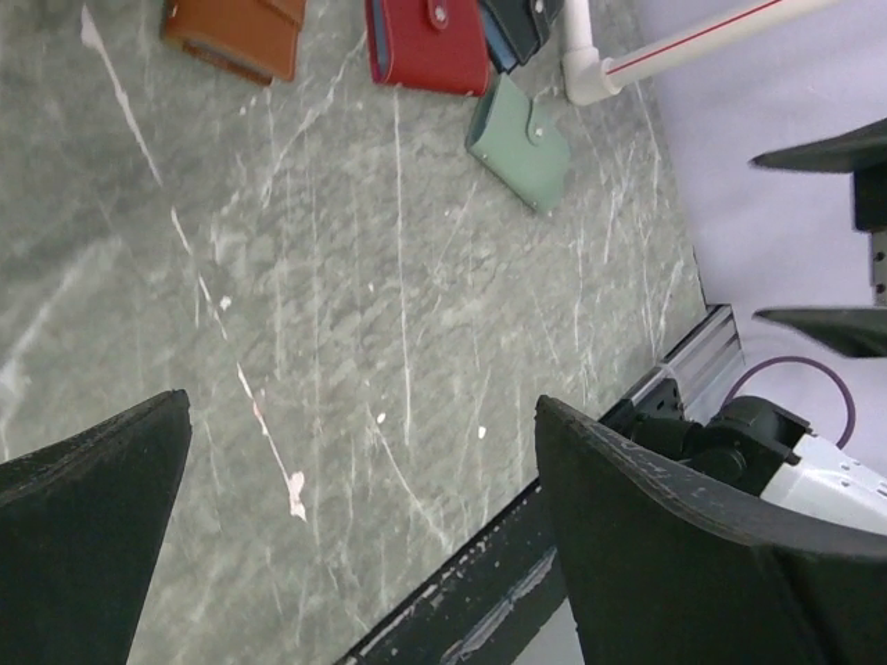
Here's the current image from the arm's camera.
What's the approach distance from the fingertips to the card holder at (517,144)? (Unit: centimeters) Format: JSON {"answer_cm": 37.7}
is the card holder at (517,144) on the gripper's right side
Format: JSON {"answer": true}
